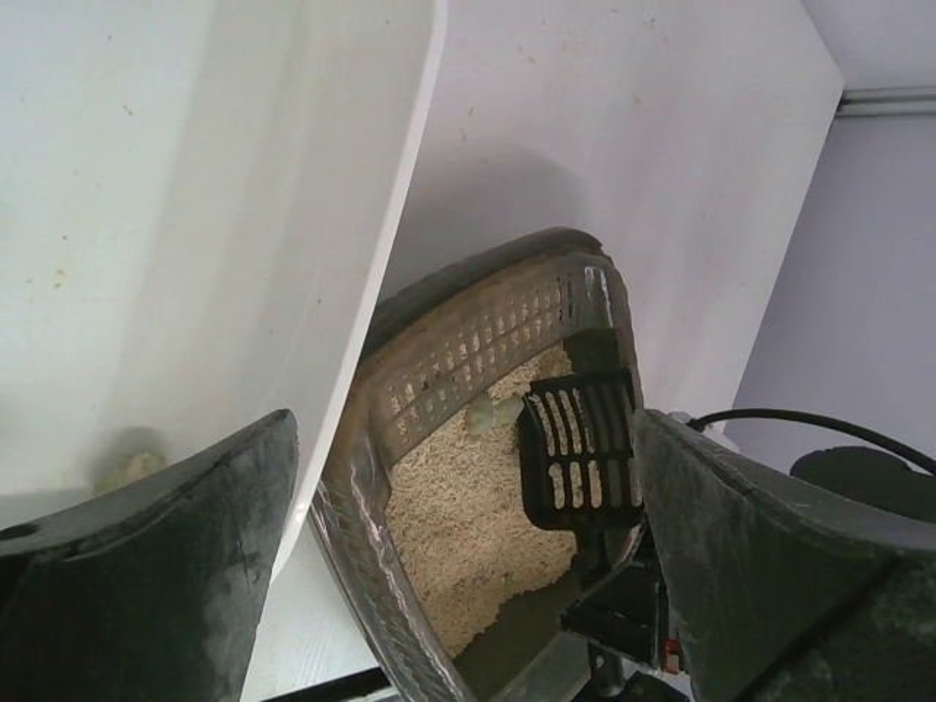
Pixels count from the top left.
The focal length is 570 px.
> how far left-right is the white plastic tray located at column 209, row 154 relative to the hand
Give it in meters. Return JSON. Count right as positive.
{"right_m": -0.122}
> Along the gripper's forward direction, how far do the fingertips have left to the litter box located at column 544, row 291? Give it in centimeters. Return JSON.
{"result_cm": 17.1}
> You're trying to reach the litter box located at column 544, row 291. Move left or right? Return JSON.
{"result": "right"}
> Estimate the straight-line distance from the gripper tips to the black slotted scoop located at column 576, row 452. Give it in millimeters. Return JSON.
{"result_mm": 298}
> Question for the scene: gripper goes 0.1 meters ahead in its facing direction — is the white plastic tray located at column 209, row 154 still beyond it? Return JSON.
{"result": true}
